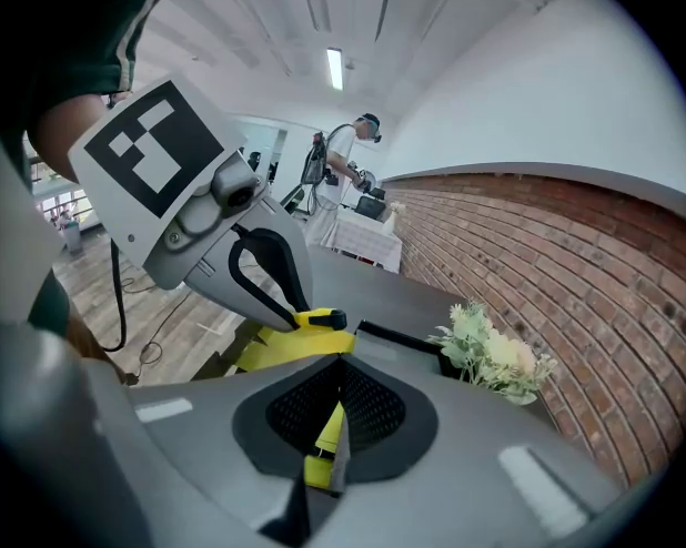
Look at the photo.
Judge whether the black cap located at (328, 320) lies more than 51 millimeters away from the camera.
yep
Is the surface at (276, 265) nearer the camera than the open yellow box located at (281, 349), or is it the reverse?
the surface at (276, 265)
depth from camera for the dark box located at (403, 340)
approximately 246 millimeters
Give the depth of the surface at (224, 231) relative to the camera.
approximately 103 millimeters
